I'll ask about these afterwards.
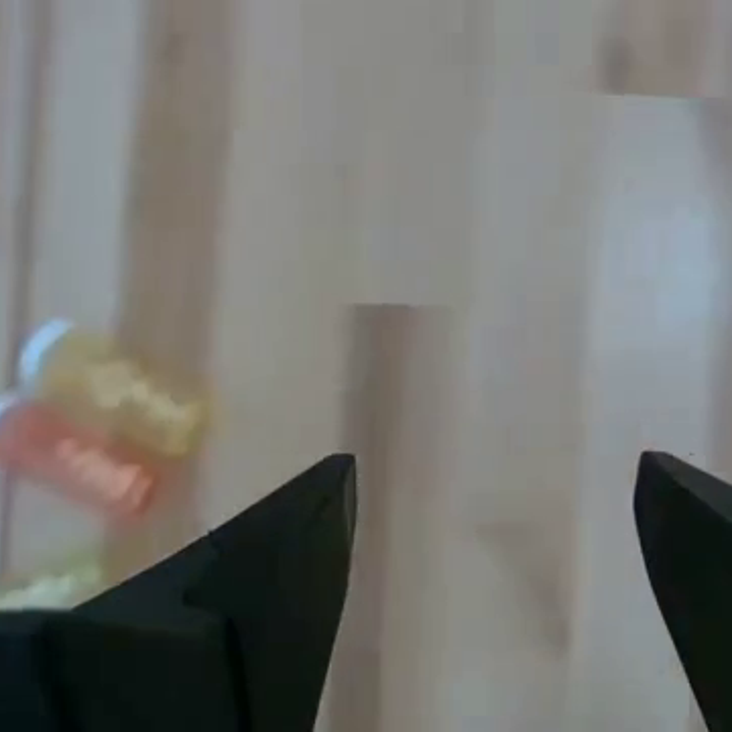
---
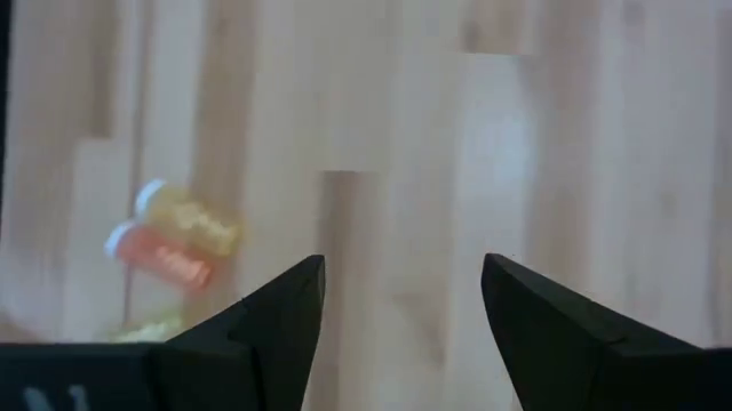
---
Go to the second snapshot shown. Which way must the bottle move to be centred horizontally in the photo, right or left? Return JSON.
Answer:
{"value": "right"}
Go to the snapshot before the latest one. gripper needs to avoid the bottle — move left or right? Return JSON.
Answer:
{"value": "right"}
